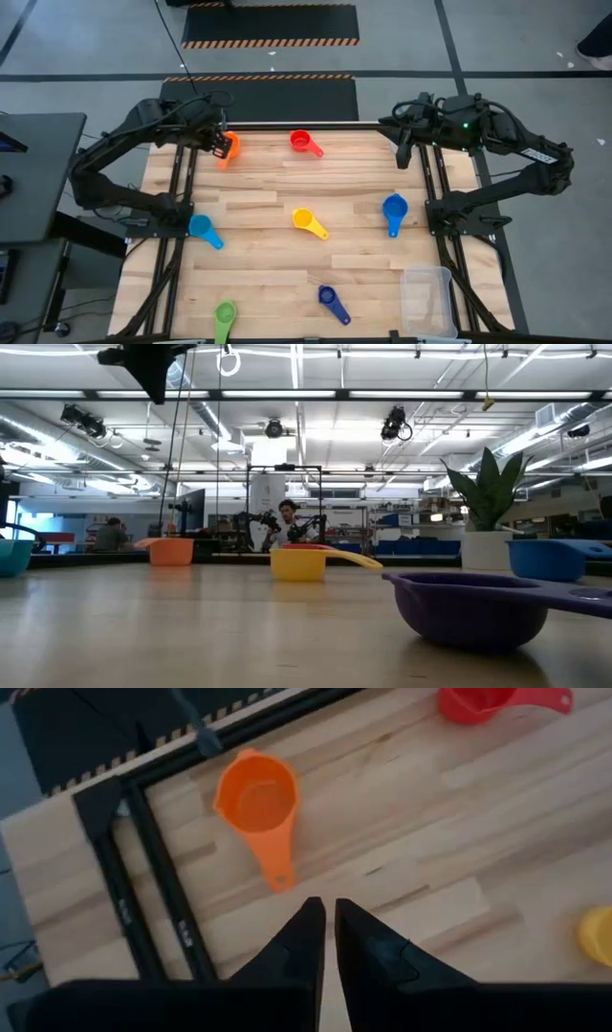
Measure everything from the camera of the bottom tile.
Prompt: Looking at this photo, what's the depth of the orange cup at (258, 801)? Use inches. Digits only.
Response: 16.0

Prompt: Depth estimate for pixel (596, 714), please. Use inches. Digits only.
Response: 15.5

Prompt: the depth at pixel (269, 874)? Use inches. Digits only.
Response: 14.0

Prompt: So how far away from us is pixel (246, 918) in this picture? Use inches. Digits only.
Response: 15.6

